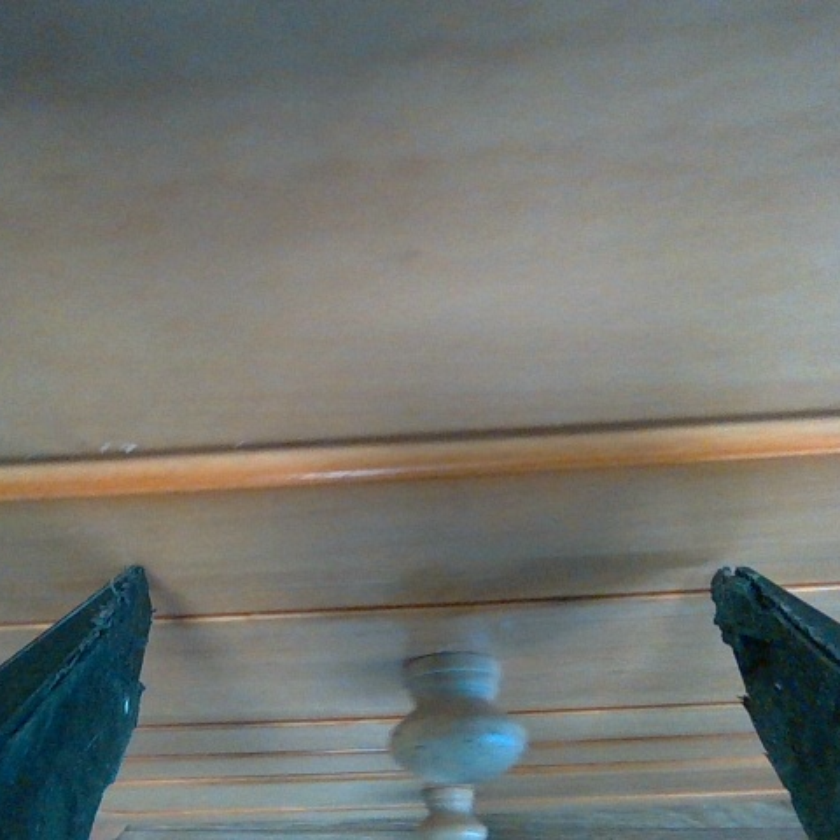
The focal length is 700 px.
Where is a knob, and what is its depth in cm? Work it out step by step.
Pixel: (455, 735)
Edge pixels: (389, 744), (525, 744)
Size in the image = 525 - 389 = 136 px
Physical size ≈ 2.7 cm
Distance from the camera = focal length · physical size / size in the image = 700 · 2.7 / 136 = 13.9 cm
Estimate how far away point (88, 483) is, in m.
0.082
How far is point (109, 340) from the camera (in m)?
0.067
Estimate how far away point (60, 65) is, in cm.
5.5
